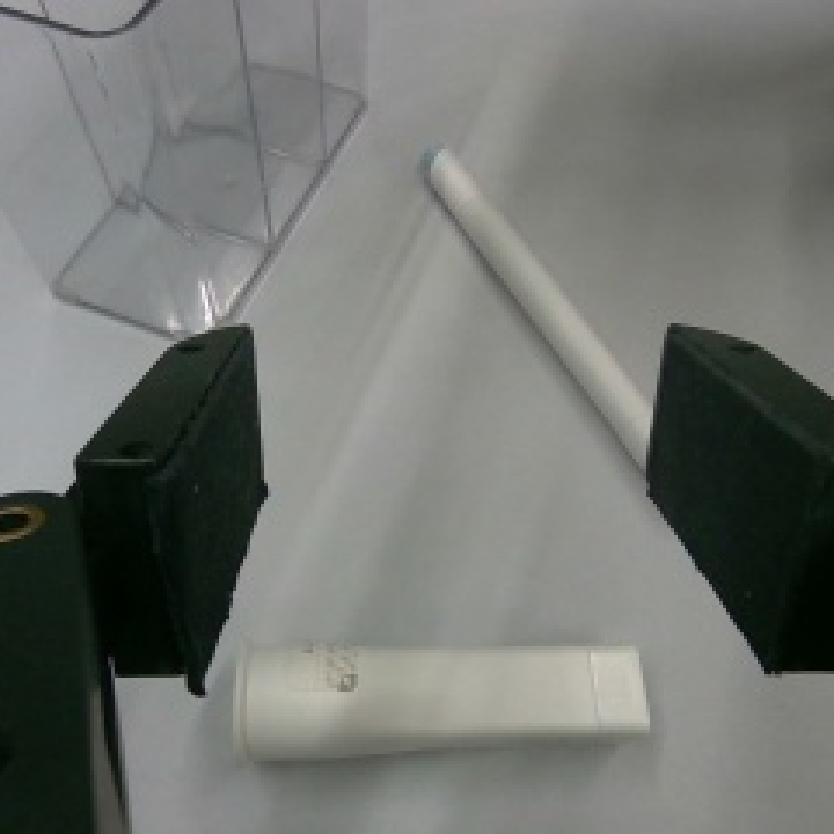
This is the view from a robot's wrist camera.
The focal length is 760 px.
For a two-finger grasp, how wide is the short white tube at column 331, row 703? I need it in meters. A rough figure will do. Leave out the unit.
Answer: 0.02
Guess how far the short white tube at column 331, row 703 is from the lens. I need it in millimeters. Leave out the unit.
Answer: 157
